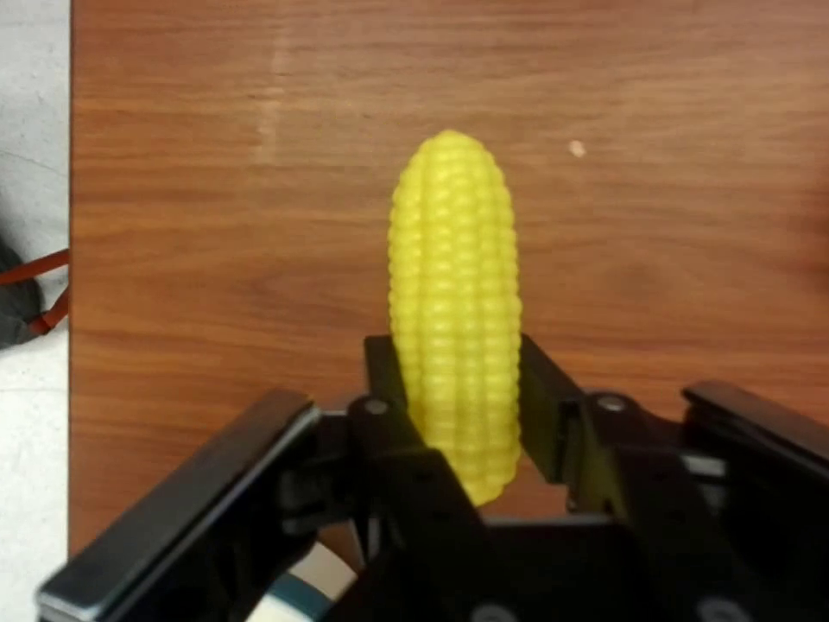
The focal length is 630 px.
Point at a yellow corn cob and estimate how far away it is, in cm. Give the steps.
Pixel: (453, 240)
Edge pixels: (390, 318), (520, 316)
Span in pixels = √((520 - 390)² + (318 - 316)²) = 130 px
Physical span ≈ 3.1 cm
Depth = focal length · physical span / span in pixels = 630 · 3.1 / 130 = 15.0 cm
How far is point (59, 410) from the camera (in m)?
1.053
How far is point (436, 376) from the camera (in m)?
0.147
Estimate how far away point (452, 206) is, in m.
0.149
